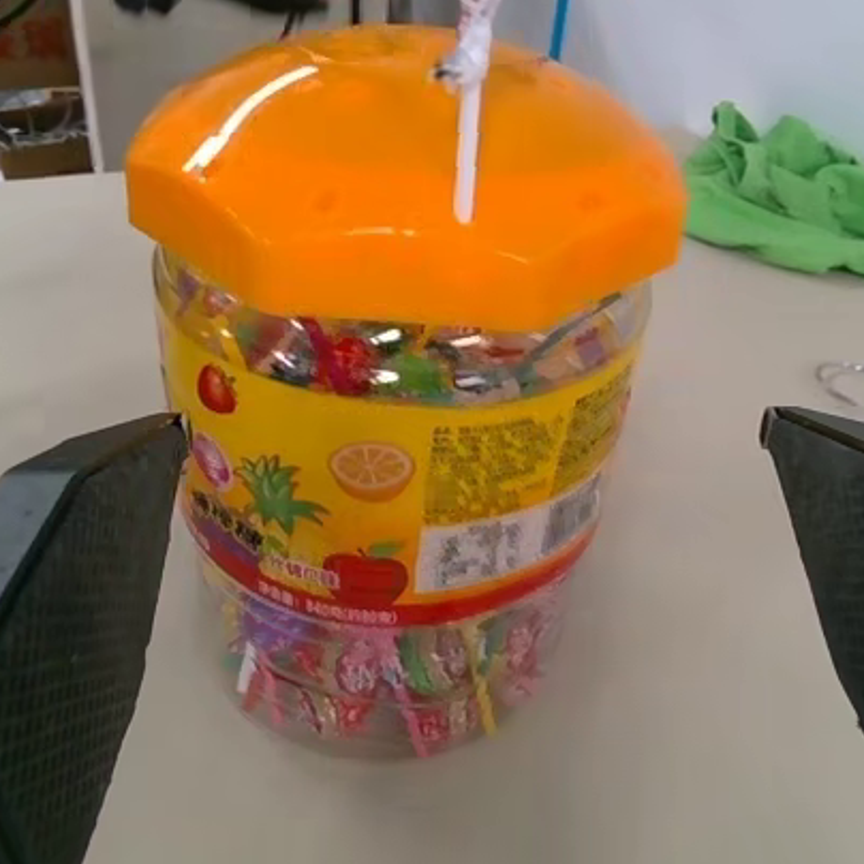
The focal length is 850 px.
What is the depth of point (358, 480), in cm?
20.5
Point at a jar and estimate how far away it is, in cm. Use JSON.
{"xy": [400, 381], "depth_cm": 19.1}
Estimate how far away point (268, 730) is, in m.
0.29
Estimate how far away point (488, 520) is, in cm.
21.7
